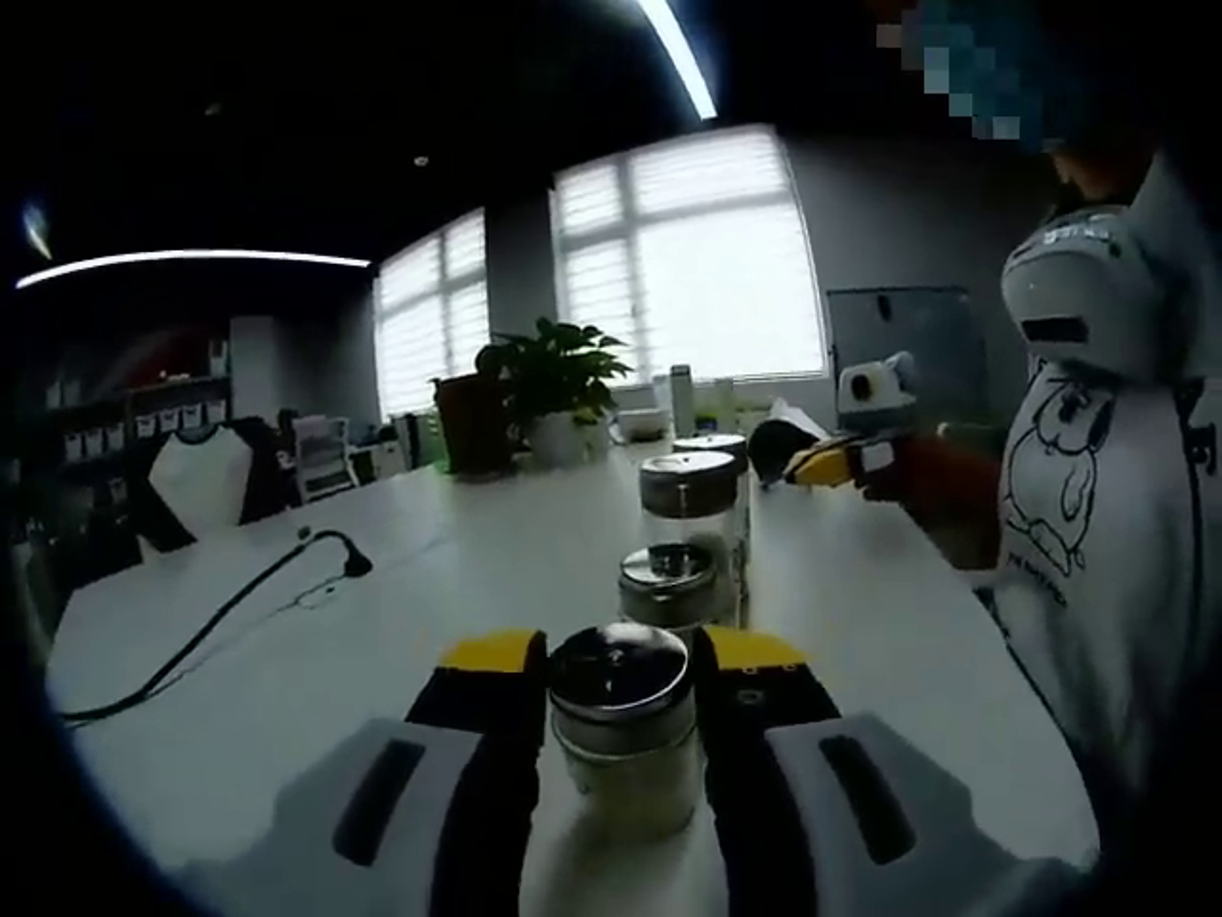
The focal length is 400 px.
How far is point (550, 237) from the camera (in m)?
2.629
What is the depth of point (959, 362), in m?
1.612
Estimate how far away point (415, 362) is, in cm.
343.2
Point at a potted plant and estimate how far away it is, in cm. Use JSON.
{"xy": [554, 373], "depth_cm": 96.1}
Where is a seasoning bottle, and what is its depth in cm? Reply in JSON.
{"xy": [690, 488], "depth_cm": 20.7}
